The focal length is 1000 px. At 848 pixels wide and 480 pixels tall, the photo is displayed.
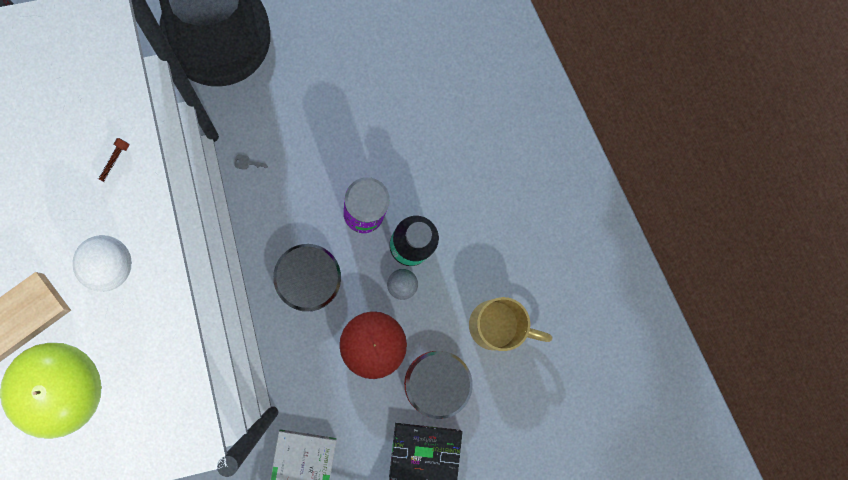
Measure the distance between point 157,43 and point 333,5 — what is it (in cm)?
49.5

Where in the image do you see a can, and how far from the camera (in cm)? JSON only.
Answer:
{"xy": [365, 205], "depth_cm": 117.6}

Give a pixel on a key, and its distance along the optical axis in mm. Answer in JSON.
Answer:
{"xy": [247, 162], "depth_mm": 1299}

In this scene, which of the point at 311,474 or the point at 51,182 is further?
the point at 311,474

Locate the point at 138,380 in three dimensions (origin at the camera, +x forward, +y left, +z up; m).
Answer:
(0.719, 0.205, -0.101)

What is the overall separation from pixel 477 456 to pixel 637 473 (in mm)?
212

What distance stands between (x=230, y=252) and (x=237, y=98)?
204 millimetres

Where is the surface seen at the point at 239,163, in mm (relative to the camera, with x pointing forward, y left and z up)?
(1298, 239, 99)

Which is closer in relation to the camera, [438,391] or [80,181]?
[80,181]

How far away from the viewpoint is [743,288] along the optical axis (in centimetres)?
224.1

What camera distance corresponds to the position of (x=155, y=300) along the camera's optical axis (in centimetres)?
72.5

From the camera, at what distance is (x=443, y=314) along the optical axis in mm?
1306

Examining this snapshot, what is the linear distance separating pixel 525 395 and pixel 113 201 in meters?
0.716

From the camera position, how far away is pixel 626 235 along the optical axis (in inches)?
52.71

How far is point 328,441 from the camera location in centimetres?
124.6

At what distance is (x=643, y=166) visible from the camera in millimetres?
2248

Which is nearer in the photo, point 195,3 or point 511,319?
point 195,3

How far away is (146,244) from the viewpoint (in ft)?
2.391

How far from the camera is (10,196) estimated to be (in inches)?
28.48
